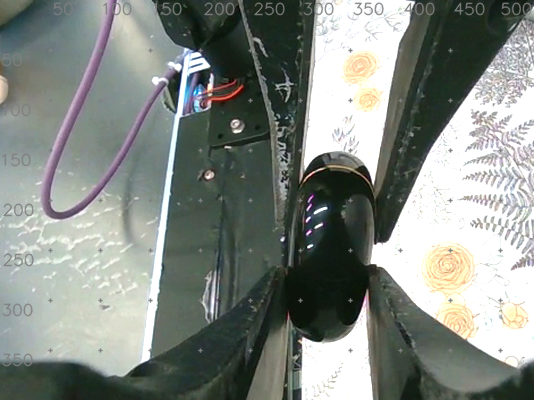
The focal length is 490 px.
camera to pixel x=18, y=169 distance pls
About 24.4 in.
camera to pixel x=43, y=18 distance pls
29.6 in from the camera.
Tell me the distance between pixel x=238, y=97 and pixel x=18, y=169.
Around 11.7 in, point to point.
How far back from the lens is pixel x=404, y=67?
Approximately 5.1 in.
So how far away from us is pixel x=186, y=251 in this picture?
Somewhere near 17.8 in.
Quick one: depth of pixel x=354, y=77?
Depth: 18.1 in.
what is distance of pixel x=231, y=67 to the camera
It's about 19.5 in away.
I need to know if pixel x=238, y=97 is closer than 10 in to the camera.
Nope.
